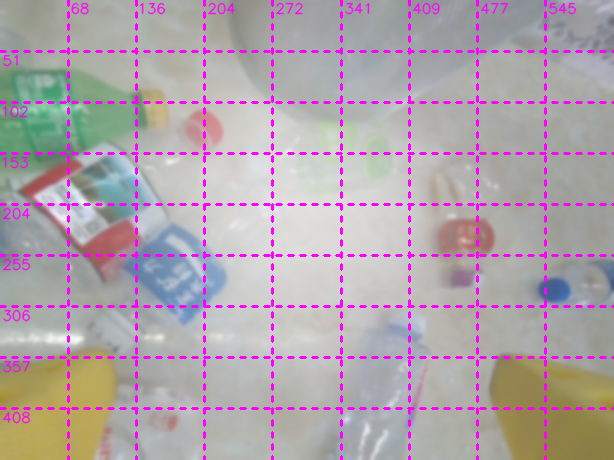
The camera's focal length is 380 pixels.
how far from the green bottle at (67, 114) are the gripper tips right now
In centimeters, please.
24.7 cm.
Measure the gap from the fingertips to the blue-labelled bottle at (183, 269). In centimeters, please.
17.5 cm.
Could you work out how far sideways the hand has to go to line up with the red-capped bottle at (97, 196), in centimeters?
It's 13.2 cm to the left.
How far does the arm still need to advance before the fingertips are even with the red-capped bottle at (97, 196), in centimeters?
Around 15.6 cm to go.
